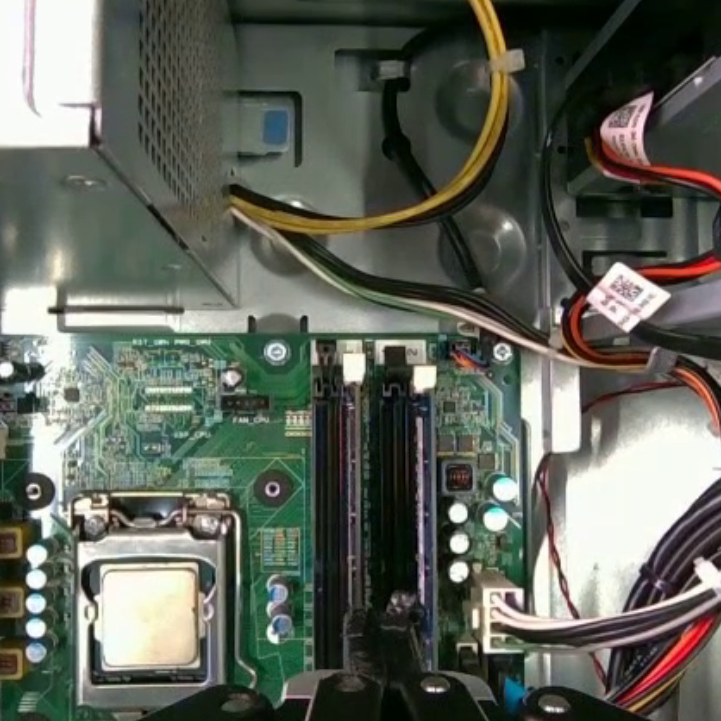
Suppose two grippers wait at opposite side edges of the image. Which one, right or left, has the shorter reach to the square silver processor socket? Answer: left
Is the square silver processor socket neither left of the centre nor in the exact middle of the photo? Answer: no
